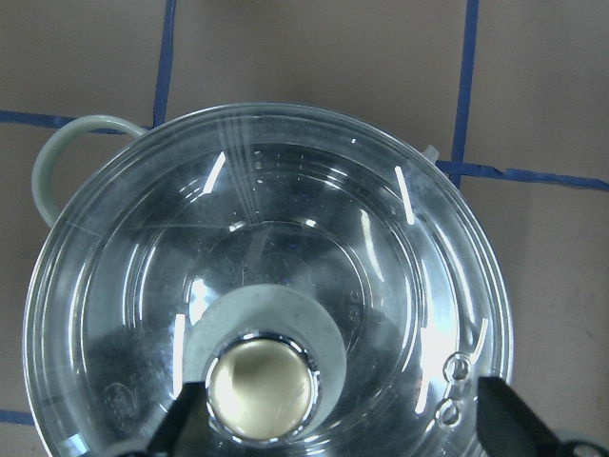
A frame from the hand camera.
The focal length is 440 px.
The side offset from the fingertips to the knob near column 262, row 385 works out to 2.8 centimeters left.
